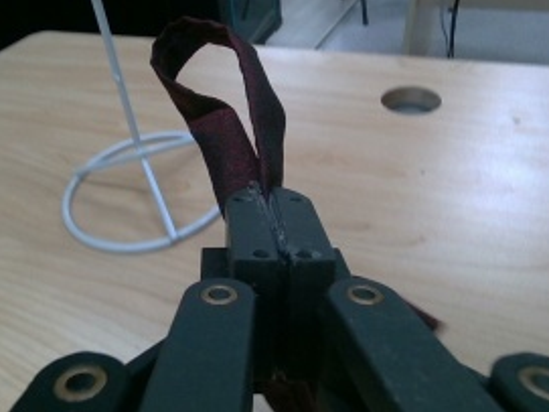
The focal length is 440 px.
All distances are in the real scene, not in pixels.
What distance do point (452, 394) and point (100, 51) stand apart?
587 millimetres

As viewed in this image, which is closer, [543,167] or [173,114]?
[543,167]

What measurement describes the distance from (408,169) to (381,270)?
9.5cm

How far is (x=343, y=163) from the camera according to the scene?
1.096 feet

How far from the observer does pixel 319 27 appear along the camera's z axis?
2197 millimetres

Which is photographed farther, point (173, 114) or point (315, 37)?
point (315, 37)

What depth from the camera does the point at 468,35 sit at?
2012 mm

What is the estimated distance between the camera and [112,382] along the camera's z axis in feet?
0.18

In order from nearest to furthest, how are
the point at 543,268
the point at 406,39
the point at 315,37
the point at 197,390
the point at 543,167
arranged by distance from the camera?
1. the point at 197,390
2. the point at 543,268
3. the point at 543,167
4. the point at 406,39
5. the point at 315,37

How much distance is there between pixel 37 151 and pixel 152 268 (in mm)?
201

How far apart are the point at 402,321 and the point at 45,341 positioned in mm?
232

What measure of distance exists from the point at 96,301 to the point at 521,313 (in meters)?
0.23

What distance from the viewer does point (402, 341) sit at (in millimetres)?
64

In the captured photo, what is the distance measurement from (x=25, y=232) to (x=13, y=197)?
49mm

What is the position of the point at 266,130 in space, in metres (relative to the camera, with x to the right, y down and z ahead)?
(-0.003, -0.022, 0.131)

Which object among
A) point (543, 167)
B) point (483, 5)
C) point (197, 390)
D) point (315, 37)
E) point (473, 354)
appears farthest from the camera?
point (315, 37)

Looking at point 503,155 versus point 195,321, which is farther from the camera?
point 503,155

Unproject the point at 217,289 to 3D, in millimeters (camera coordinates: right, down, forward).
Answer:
(-10, 14, 74)

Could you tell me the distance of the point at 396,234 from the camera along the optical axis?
28.0 centimetres

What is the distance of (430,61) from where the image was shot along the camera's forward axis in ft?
1.45

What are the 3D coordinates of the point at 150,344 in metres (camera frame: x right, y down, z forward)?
(-0.067, 0.074, 0.233)

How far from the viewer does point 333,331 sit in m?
0.07

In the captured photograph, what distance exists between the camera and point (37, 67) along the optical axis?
0.53m
